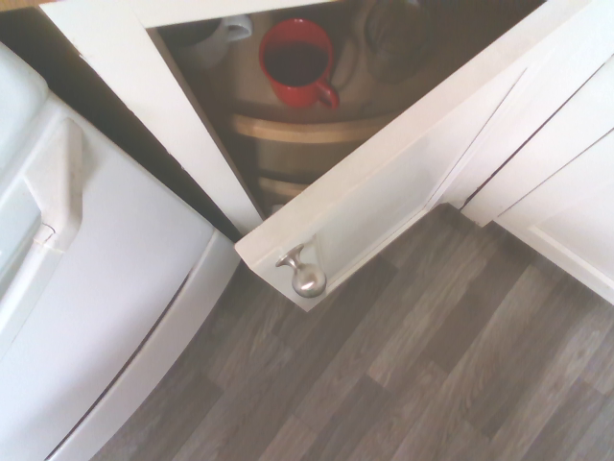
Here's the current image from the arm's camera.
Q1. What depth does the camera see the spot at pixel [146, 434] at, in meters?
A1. 1.127 meters

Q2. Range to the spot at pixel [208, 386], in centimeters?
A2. 113.8 centimeters

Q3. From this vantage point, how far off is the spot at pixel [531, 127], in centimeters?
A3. 74.0 centimeters

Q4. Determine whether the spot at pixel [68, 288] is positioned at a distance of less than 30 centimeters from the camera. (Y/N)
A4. N

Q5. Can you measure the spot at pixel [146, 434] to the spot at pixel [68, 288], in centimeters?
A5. 61.7 centimeters

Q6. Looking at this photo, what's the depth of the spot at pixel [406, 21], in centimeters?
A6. 77.1 centimeters

